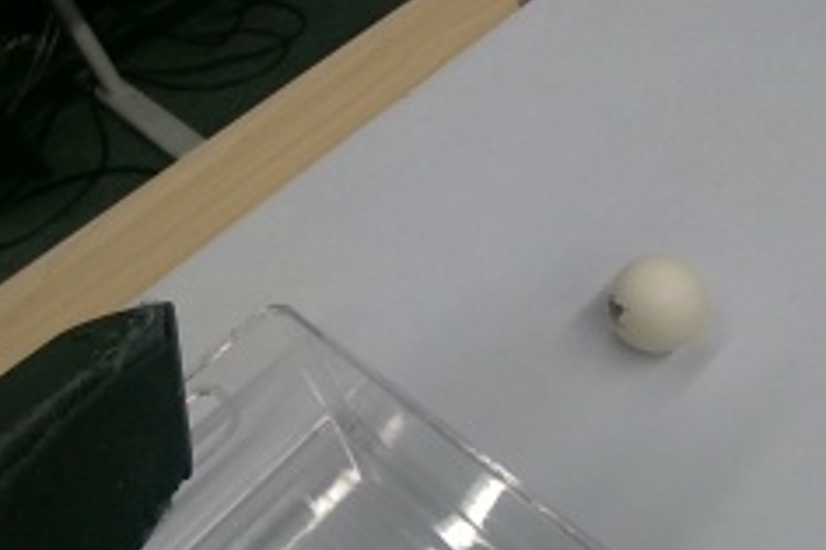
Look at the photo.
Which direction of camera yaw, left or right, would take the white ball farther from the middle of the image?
left

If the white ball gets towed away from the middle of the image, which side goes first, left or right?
right

